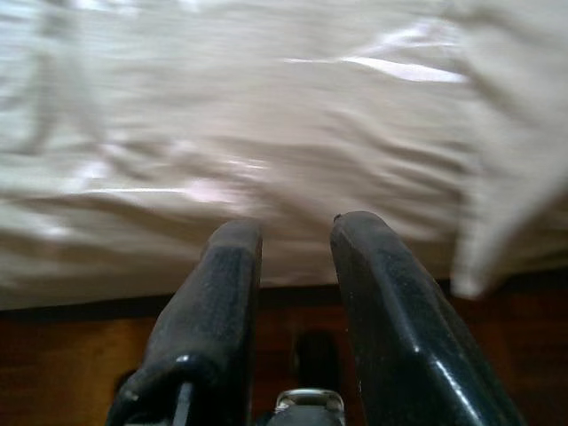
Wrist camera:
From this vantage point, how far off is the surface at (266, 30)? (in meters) 0.34
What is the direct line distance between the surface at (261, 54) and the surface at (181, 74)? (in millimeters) 75
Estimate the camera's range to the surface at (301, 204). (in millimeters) 308
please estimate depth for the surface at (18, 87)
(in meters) 0.32
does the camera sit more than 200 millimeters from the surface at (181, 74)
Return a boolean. true
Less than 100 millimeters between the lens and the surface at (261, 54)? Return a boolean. false
